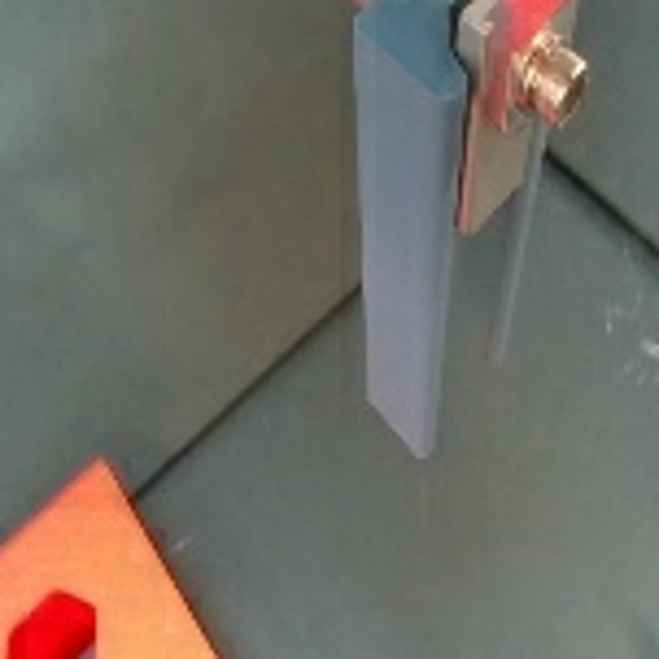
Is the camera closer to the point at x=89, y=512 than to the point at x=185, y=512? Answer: yep
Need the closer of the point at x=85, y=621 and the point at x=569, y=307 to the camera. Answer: the point at x=85, y=621
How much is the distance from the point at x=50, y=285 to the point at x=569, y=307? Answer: 262 mm
